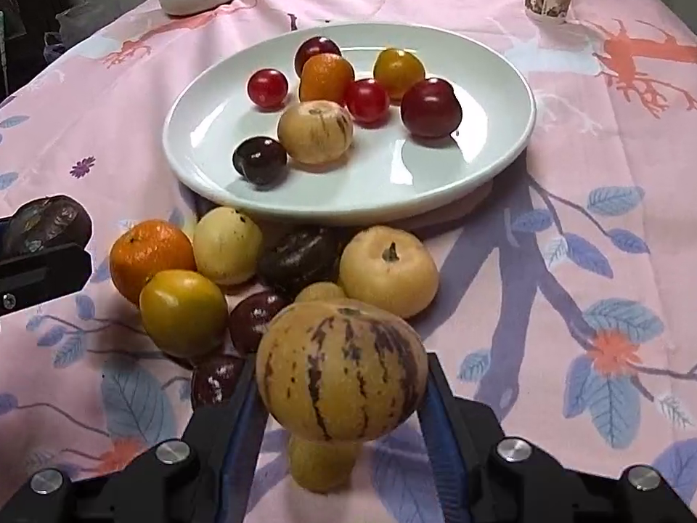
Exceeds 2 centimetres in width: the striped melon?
Yes
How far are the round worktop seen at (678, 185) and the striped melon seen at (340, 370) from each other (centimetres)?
28
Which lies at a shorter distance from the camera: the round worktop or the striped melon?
striped melon
